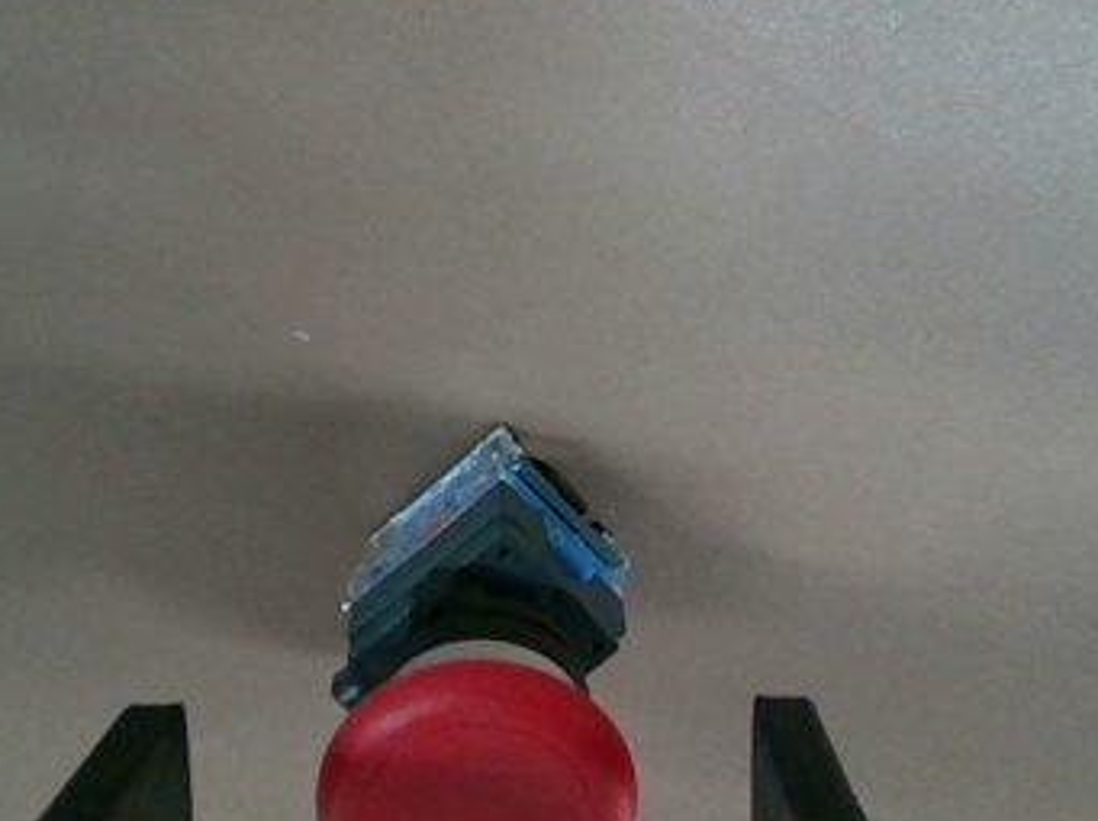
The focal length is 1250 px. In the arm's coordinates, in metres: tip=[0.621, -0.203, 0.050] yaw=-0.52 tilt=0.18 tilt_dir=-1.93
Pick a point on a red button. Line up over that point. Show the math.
Red button: pixel (481, 803)
Spot straight below the gripper: (472, 753)
Error right in the picture ≈ 0.002 m
Error up in the picture ≈ 0.006 m (as if seen from straight overhead; perspective puts the point's pixel below the landing spot)
Picture right, in the arm's axes = (cos(yaw), sin(yaw)) = (cos(-0.52), sin(-0.52)) = (0.868, -0.497)
Picture up, in the arm's axes = (-sin(yaw), cos(yaw)) = (0.497, 0.868)
Move = error right * picture right + error up * picture up = 0.002 * (0.868, -0.497) + 0.006 * (0.497, 0.868) = (0.005, 0.004) m
Goal = tip + move = (0.621, -0.203) + (0.005, 0.004) = (0.626, -0.199) m
Distance to move = sqrt(0.005^2 + 0.004^2) = 0.006 m
Lined up already (within 0.02 m)? 0.006 < 0.02, so yes
